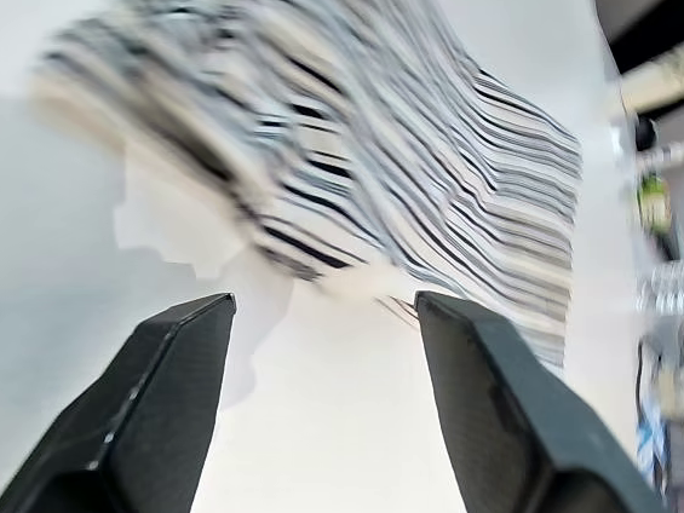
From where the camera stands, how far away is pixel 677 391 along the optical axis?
0.61 meters

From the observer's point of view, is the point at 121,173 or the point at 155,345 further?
the point at 121,173

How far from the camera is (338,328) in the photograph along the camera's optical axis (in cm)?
16.6

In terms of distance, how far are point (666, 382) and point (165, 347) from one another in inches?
31.82

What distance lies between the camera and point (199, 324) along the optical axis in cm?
7.7

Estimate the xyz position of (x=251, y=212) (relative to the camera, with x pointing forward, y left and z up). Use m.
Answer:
(0.127, 0.031, 0.015)

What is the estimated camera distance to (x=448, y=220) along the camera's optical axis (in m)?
0.23

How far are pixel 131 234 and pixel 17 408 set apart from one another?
0.188 ft

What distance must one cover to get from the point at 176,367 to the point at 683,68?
108.3 cm

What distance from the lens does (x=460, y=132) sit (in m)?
0.26

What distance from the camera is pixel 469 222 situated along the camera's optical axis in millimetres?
242

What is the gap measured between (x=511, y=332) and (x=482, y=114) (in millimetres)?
251

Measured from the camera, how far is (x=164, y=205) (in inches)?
4.82

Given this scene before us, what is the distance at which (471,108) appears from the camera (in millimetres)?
272

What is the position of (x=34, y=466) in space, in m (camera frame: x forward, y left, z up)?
(0.049, 0.044, -0.030)

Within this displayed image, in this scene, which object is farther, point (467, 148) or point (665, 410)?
point (665, 410)

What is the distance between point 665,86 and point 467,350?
3.431 feet

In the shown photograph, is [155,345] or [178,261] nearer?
[155,345]

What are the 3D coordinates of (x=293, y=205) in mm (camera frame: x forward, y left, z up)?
(130, 17, 18)

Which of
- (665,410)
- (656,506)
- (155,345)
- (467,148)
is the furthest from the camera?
(665,410)

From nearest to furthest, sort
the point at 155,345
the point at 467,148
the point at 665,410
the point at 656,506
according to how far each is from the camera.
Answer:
the point at 656,506 → the point at 155,345 → the point at 467,148 → the point at 665,410

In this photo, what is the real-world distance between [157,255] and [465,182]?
0.645ft

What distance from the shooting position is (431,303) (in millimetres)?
89
